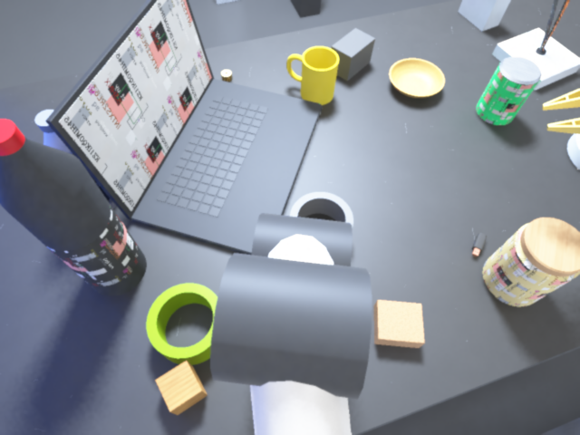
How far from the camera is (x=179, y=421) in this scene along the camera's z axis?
0.525 meters

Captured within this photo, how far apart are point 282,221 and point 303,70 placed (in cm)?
43.5

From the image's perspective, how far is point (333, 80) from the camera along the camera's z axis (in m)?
0.783

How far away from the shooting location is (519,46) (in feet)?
2.890

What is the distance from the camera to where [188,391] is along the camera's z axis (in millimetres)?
503

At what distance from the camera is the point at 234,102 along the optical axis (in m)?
0.802

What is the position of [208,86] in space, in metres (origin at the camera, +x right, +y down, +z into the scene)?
(-0.166, -0.267, 0.824)

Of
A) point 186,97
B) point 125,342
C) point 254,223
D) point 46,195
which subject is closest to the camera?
point 46,195

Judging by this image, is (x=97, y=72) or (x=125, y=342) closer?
(x=97, y=72)

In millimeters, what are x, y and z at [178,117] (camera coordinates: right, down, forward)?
(-204, -184, 741)

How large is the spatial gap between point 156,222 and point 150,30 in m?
0.299

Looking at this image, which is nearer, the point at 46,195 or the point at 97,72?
the point at 46,195

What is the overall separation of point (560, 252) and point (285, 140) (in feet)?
1.534

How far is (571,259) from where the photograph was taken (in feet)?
1.682

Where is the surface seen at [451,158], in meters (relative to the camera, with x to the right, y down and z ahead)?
(0.303, -0.111, 0.757)

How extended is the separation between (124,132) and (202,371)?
0.368 meters

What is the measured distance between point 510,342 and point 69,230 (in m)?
0.603

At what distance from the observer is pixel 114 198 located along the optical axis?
2.024 ft

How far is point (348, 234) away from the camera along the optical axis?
435mm

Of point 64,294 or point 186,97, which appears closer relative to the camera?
point 64,294

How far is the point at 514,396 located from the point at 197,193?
1072 mm

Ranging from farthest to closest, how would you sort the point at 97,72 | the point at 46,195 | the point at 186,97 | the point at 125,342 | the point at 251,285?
the point at 186,97
the point at 125,342
the point at 97,72
the point at 46,195
the point at 251,285

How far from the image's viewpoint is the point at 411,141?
30.53 inches
